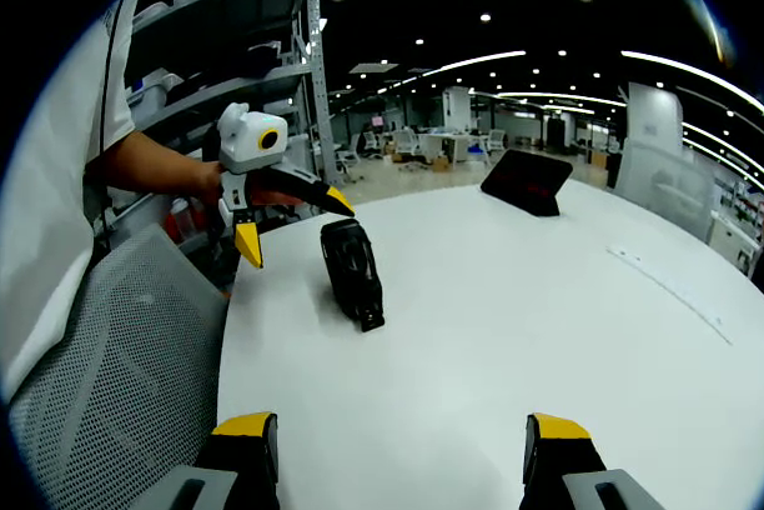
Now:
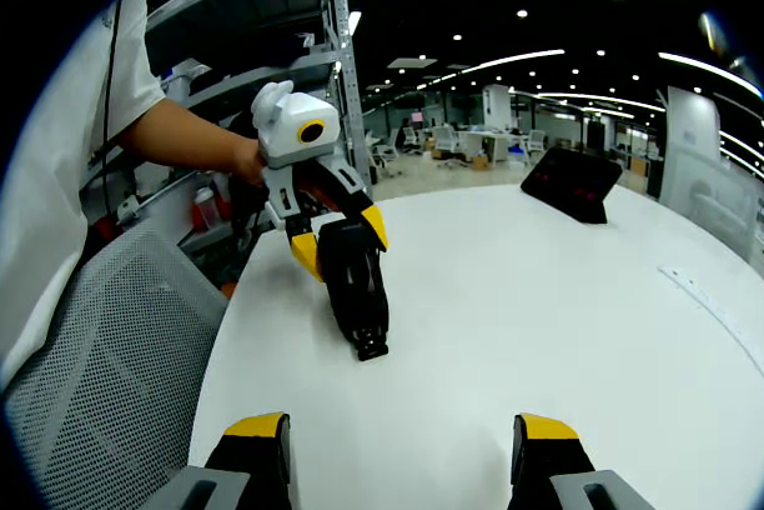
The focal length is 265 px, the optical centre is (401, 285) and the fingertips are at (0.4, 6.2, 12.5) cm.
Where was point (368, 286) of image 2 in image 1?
[366, 271]
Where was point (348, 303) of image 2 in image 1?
[352, 288]
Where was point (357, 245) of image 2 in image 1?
[356, 238]
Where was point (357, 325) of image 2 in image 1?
[357, 303]
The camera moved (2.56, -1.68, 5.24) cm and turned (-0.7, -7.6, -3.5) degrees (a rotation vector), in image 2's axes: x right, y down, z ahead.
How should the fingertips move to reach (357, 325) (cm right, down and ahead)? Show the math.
Match in image 1: (357, 303)
Lens distortion: small
Without the rotation = (357, 303) rotated by (0.7, 7.6, 3.5) degrees = (392, 298)
Parallax in x = 392 − 357 = 35 px
Pixels from centre = 392 − 401 = -9 px
Depth = (focal length × move right − pixels from centre × move ahead) ÷ parallax = (265 × 2.56 − (-9) × 5.24) ÷ 35 = (678.4 − (-47.16)) ÷ 35 = 725.56 ÷ 35 = 20.7 cm
Right of the camera = (x − centre x) × depth ÷ focal length = (357 − 401) × 20.7 ÷ 265 = -3.4 cm
Down from the camera = (y − centre y) × depth ÷ focal length = (325 − 285) × 20.7 ÷ 265 = 3.1 cm
From the fingertips = (right, down, depth) − fingertips = (-3.4, 3.1, 20.7) − (0.4, 6.2, 12.5) = (-3.8, -3.1, 8.2) cm
Between the fingers? no
